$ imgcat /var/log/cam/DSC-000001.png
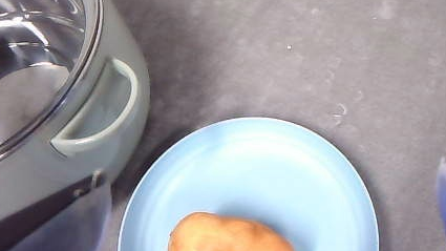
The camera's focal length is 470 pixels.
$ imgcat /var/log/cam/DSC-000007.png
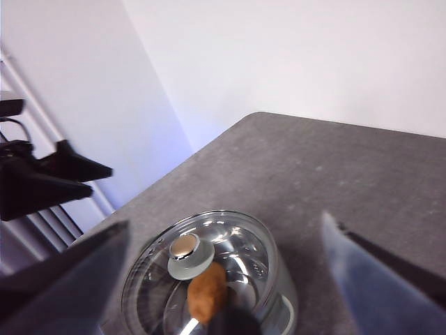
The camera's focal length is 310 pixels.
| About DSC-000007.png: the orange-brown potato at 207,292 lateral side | left |
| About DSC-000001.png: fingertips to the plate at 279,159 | 11.1 in |
